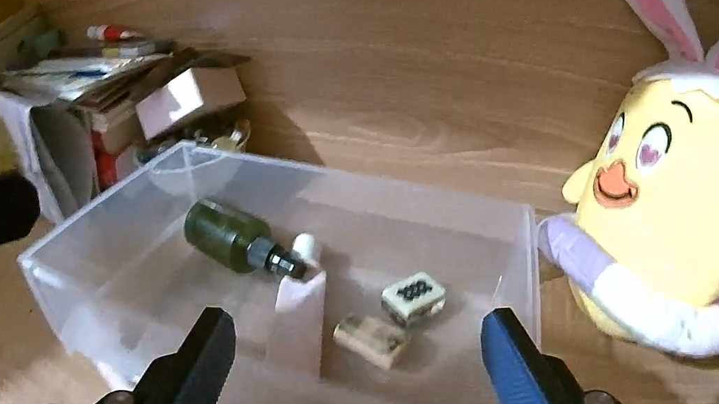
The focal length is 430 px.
Ranking the wooden bench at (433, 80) and the dark green bottle by distance from the camera, which comes out farther? wooden bench
Looking at the dark green bottle, how wide is it, in mm? Roughly is fine. Digits only. 40
Report the depth value at the pale tube. (in mm) Roughly is fine. Digits only. 255
